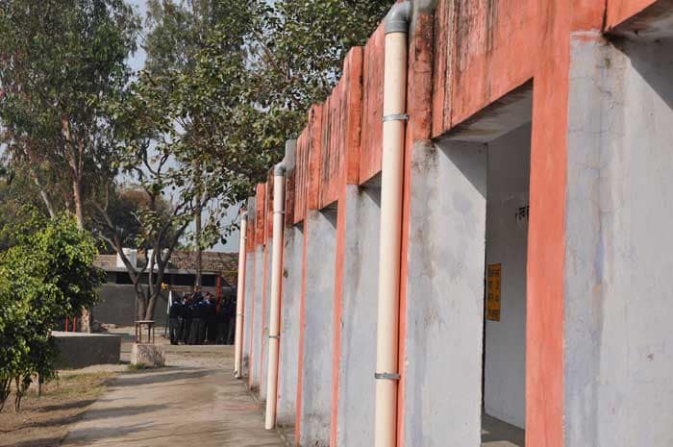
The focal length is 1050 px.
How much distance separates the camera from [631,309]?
3760mm

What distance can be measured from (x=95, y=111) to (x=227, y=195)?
1300 cm

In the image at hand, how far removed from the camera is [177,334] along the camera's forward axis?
107 feet

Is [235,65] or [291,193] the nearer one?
[291,193]

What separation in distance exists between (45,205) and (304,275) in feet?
101

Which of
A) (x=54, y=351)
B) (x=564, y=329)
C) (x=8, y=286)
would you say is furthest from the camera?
(x=54, y=351)

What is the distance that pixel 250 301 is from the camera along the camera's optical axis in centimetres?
2016

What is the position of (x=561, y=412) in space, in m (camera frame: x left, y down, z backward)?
(-0.82, 0.69, -3.83)

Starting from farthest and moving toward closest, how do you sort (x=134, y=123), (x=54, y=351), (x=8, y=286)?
(x=134, y=123) → (x=54, y=351) → (x=8, y=286)

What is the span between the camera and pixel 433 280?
626cm

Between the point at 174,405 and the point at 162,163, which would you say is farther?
the point at 162,163

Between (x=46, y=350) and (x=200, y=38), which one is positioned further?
(x=200, y=38)

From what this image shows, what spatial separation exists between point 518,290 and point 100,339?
11973 millimetres

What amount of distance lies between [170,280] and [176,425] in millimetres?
32699

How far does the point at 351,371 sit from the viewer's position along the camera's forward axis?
28.1 ft

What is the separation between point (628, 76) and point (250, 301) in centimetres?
1670

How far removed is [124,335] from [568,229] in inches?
1365

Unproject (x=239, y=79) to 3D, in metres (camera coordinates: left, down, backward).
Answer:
(2.09, -3.11, -22.70)

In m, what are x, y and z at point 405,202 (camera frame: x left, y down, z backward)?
(-0.42, -0.13, -6.49)

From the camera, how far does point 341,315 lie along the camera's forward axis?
8602mm

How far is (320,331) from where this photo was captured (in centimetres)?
1097

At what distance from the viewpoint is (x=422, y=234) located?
6250 millimetres

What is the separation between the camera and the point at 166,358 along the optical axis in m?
26.0
